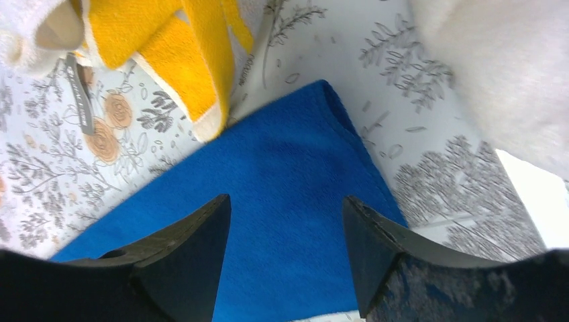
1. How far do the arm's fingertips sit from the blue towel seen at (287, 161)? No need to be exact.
34 mm
